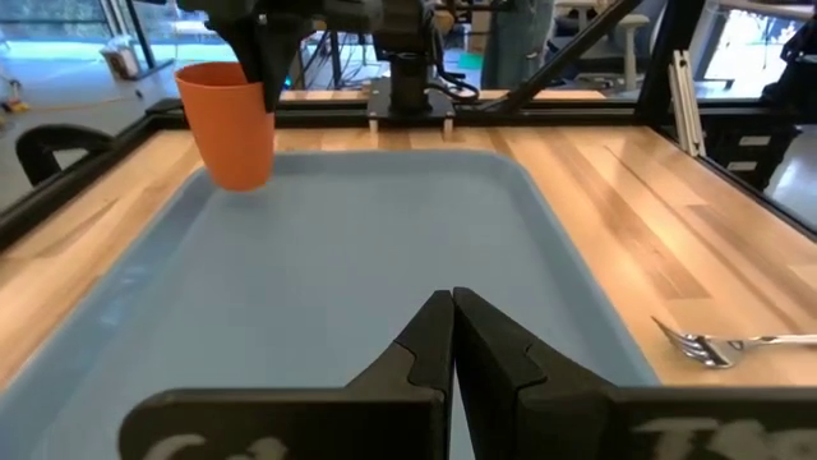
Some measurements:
Would rotating the camera to the right push the fork located at (719, 352) further from the centre of view?
Answer: No.
Viewed upside down, would the cup located at (231, 122) look lower in the photo than the fork located at (719, 352)?
Answer: Yes.
To keep the cup located at (231, 122) from colliding with the fork located at (719, 352), which sideways direction in the image should it not be moved, right or left?
Answer: Right.
Does a band rising from the image's bottom edge touch the fork located at (719, 352) before it touches the cup located at (231, 122)?
Answer: Yes.
